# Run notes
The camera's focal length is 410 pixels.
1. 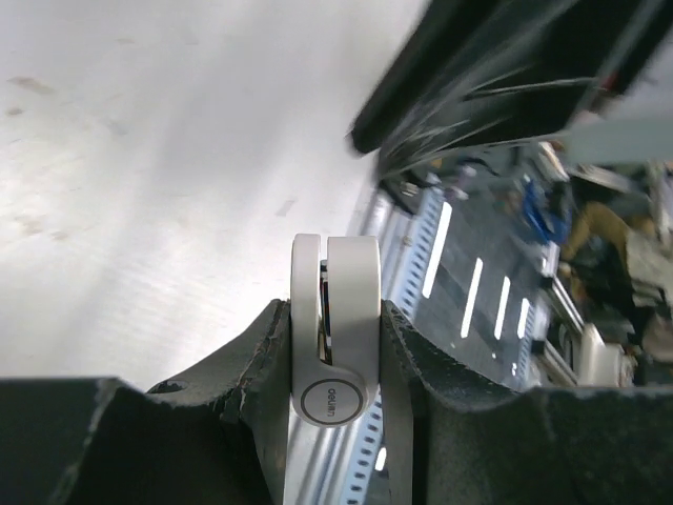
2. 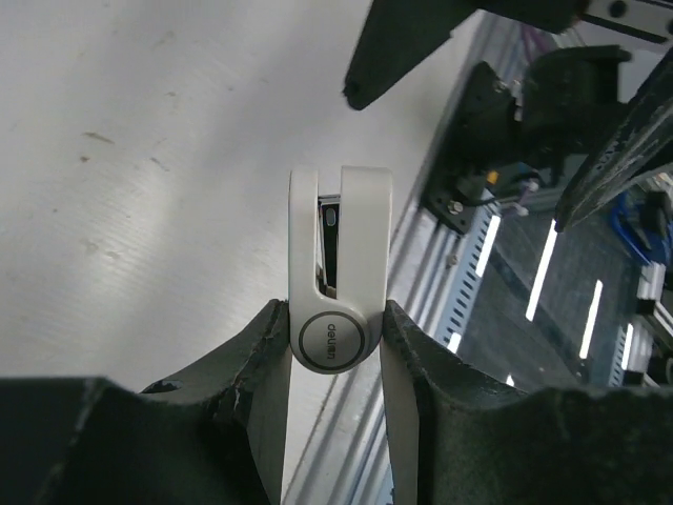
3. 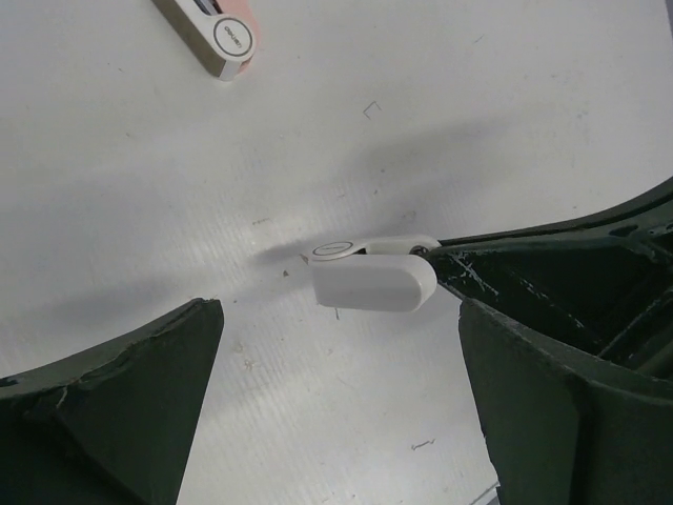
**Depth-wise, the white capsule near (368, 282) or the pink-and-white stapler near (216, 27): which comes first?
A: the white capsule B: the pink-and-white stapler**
A: the white capsule

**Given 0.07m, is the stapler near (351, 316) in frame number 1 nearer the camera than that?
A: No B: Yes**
A: No

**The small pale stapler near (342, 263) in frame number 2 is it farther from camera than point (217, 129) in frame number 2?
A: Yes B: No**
B: No

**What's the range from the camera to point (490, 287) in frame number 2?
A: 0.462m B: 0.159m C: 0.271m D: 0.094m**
A: 0.462m

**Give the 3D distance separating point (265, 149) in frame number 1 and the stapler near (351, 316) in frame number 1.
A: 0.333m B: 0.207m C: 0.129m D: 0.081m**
B: 0.207m

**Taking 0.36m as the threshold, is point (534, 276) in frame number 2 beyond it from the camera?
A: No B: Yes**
B: Yes

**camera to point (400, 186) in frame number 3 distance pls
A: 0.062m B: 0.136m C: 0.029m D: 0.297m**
D: 0.297m

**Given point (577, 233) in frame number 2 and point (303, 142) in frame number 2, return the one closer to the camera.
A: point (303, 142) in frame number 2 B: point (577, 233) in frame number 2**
A: point (303, 142) in frame number 2

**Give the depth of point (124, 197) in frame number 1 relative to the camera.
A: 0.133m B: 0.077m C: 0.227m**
C: 0.227m

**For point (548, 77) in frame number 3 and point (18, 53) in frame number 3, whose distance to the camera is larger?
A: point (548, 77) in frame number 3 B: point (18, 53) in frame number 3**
A: point (548, 77) in frame number 3

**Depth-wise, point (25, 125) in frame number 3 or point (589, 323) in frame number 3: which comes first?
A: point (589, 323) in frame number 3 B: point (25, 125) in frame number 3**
A: point (589, 323) in frame number 3

